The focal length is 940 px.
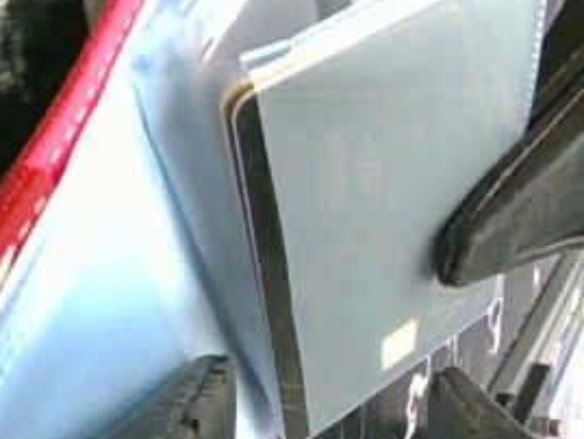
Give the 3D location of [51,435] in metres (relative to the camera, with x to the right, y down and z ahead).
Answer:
(-0.029, 0.026, 0.114)

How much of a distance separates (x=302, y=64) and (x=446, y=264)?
2.30 inches

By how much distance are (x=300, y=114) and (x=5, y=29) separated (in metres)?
0.038

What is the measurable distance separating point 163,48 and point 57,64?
15mm

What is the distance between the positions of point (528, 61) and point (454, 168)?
2.1 cm

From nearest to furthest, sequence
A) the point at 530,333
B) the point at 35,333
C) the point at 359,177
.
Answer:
the point at 35,333 → the point at 359,177 → the point at 530,333

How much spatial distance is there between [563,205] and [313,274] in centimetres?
5.5

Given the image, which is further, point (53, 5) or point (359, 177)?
point (359, 177)

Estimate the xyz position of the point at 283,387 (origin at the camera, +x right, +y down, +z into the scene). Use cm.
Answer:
(-0.1, 2.9, 16.2)

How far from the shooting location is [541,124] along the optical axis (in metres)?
0.163

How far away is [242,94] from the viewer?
0.389ft

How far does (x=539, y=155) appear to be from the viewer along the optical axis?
16.1cm

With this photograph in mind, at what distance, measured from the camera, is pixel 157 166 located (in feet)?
0.420

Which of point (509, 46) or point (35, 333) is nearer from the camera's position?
point (35, 333)

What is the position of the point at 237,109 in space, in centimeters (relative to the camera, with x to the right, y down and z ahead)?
(-0.7, -1.4, 11.9)

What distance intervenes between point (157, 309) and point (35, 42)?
0.131 feet

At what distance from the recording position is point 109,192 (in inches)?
4.69

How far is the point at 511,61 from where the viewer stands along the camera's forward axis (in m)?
0.148

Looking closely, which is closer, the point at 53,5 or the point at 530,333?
the point at 53,5

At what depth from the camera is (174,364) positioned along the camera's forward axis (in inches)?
5.46

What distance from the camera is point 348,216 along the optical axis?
14.5cm

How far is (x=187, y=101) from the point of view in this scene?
0.131 metres

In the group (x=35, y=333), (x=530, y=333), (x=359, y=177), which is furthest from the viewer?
(x=530, y=333)
